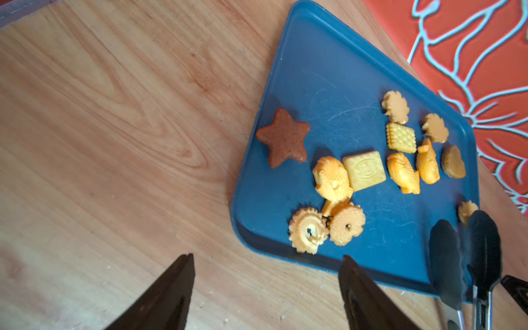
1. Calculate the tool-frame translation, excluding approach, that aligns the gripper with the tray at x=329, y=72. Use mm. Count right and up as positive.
(76, 75)
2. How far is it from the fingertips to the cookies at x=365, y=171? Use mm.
161
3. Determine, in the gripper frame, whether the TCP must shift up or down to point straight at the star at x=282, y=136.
up
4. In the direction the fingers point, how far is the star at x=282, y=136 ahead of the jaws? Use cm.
9
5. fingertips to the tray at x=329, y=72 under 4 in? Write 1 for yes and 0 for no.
0
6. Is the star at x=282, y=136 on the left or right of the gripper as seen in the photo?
right
